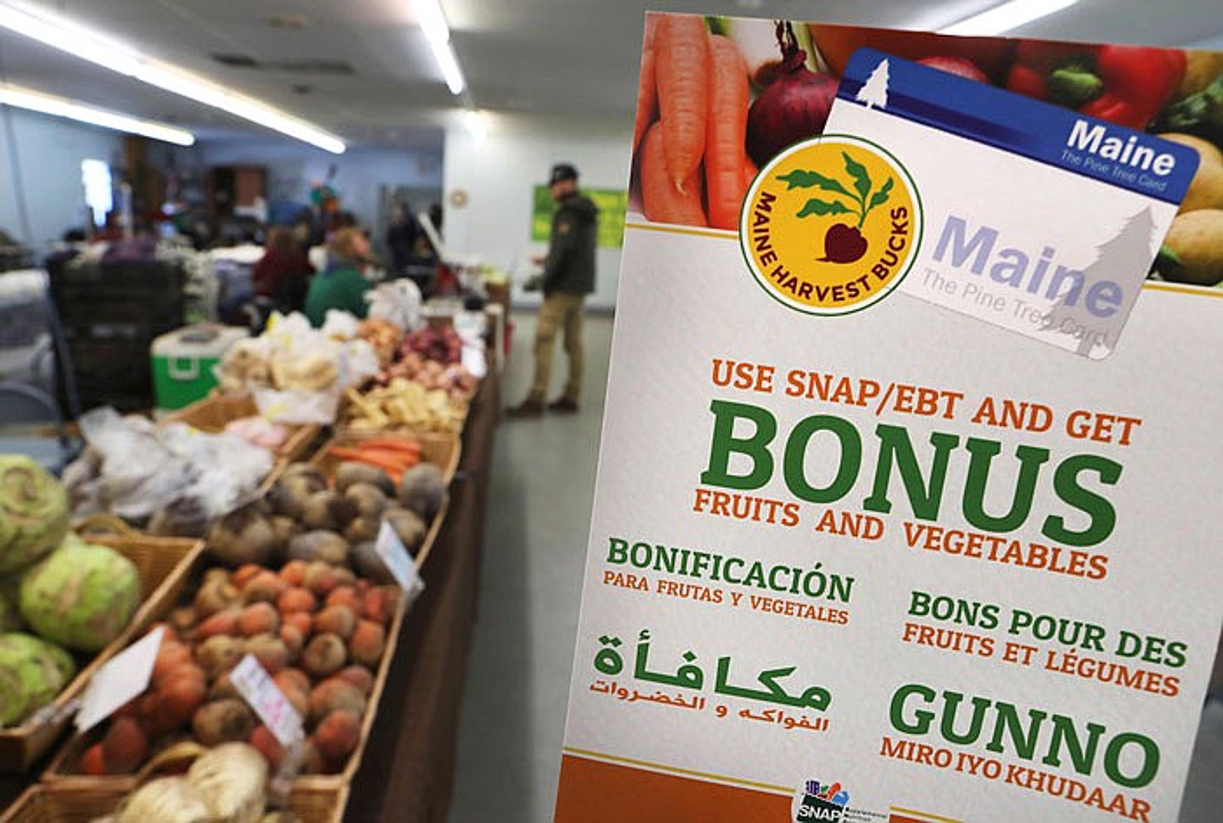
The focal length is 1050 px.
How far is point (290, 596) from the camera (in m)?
1.221
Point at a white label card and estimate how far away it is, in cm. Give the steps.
Pixel: (119, 680)
Endpoints: (77, 729), (165, 629)
Apparent span = √((165 - 77)² + (729 - 629)²) = 133 px
True span ≈ 13.0 cm
Distance = focal length × true span / apparent span = 1050 × 13.0 / 133 = 102.6 cm
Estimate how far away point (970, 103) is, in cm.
52.2
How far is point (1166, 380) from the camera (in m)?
0.536
